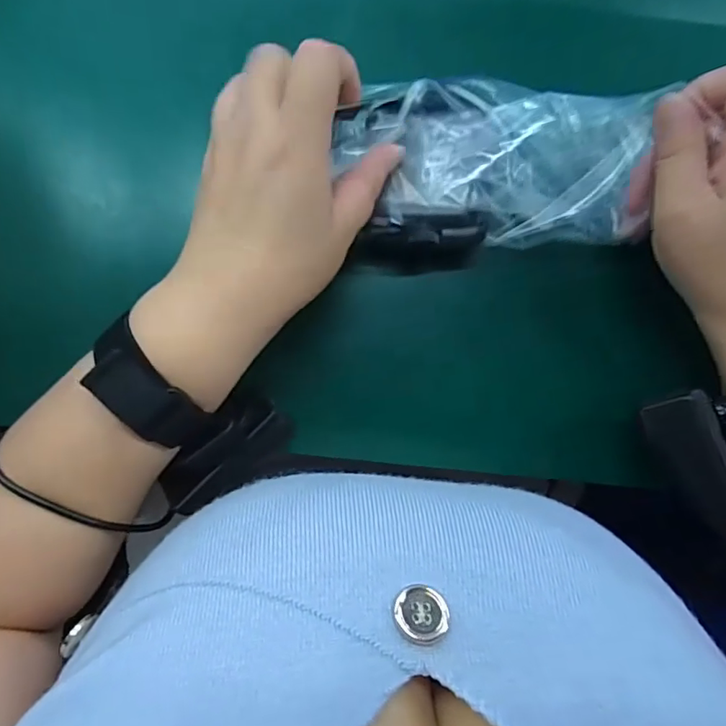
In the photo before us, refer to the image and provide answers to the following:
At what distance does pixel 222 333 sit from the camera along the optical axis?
23.5 centimetres

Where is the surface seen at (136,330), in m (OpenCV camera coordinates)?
(-0.099, -0.014, 0.233)

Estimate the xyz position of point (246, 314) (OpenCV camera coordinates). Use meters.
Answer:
(-0.051, -0.021, 0.237)

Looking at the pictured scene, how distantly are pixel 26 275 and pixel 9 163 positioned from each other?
69 mm

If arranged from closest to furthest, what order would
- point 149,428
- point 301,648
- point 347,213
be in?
point 301,648 < point 149,428 < point 347,213

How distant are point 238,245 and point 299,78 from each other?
0.070 metres

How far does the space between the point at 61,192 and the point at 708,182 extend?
369 millimetres

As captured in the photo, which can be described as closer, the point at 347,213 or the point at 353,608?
the point at 353,608

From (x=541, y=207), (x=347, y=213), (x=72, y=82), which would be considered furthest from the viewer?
(x=72, y=82)

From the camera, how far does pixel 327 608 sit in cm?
16.9

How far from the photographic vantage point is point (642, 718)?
163 millimetres

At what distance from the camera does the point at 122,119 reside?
366mm

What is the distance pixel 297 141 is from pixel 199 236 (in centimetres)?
5.8

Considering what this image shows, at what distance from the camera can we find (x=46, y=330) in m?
0.348

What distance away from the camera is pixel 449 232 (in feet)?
0.948

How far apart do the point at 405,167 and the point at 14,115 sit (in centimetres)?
24.6

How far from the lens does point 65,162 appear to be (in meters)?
0.355

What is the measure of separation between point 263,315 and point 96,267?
0.204 m

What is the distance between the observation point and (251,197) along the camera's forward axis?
0.226 m

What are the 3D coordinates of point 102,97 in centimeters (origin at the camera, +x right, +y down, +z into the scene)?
(-17.1, -17.4, 35.6)

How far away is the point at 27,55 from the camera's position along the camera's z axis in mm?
325

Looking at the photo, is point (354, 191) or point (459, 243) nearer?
point (354, 191)

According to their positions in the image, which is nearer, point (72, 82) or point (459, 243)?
point (459, 243)
